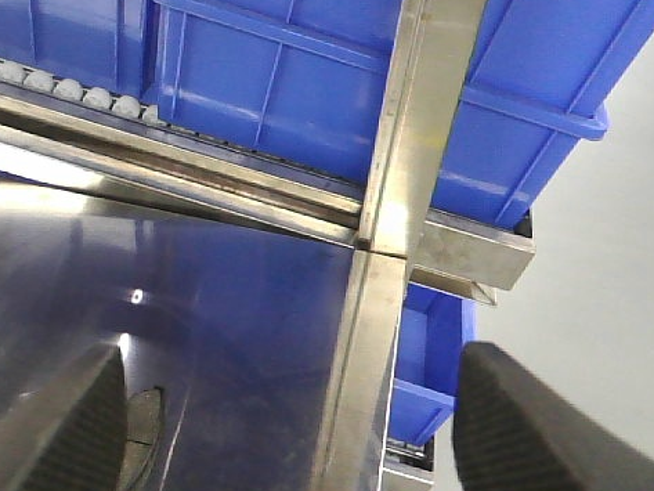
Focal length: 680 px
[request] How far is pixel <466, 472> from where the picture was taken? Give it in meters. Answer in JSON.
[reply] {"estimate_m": 0.116}
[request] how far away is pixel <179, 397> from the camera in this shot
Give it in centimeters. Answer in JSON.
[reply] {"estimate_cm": 57.7}
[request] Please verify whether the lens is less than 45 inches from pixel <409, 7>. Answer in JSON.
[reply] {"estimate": true}
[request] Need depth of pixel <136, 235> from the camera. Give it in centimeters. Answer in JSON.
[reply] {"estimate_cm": 70.8}
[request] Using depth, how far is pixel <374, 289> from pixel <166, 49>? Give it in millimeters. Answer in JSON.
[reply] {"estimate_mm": 335}
